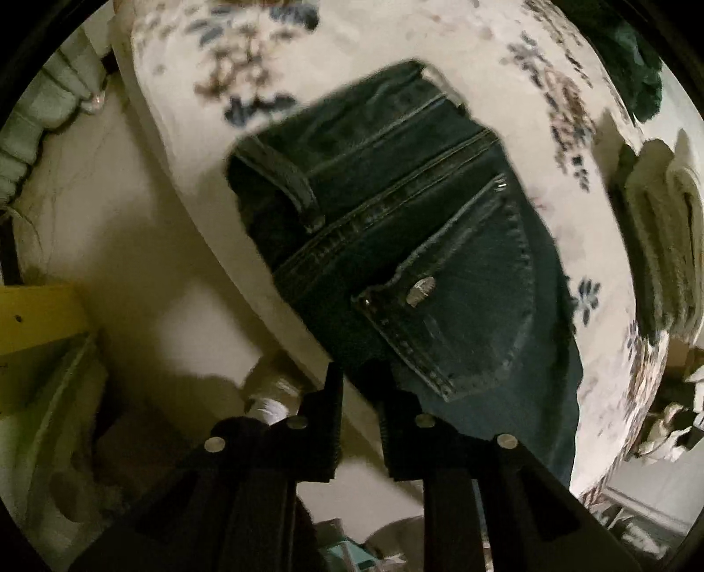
Q1. Give the pixel coordinates of the jeans.
A1. <395, 228>

Q2. Taking depth into account, what's the distance between point <282, 134> and point <332, 167>? Reply in plain English.
A2. Around 3.5 cm.

Q3. In this picture, how far from the camera is point <477, 100>? Reply in plain English.
A3. Somewhere near 21.0 cm.

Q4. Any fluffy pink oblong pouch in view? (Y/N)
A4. N

